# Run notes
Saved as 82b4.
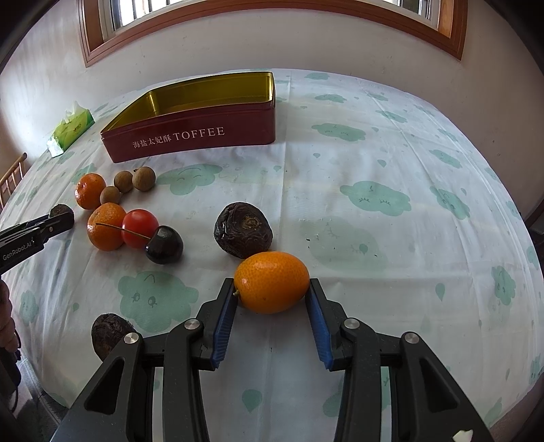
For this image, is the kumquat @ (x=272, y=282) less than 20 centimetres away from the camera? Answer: yes
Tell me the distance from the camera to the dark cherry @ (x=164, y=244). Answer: about 12.6 centimetres
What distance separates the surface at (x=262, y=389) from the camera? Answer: about 9.2 centimetres
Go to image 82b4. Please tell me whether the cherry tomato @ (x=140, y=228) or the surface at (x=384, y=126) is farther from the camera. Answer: the surface at (x=384, y=126)
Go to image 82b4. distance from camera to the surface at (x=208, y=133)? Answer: about 20.5 centimetres
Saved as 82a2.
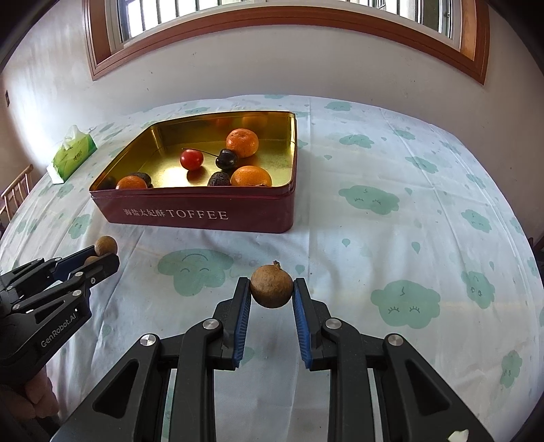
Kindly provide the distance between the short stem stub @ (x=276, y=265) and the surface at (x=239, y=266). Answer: about 5.6 centimetres
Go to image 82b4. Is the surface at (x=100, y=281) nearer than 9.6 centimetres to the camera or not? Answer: no
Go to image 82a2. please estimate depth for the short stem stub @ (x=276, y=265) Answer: about 12.0 centimetres
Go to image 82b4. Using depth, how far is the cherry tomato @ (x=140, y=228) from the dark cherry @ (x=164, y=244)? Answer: about 2.8 centimetres
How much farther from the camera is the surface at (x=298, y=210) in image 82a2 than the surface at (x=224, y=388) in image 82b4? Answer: 11.3 centimetres
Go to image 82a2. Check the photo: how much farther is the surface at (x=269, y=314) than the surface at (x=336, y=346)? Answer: about 7.5 centimetres
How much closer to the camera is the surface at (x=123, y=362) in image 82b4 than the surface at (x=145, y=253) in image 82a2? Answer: 12.9 centimetres
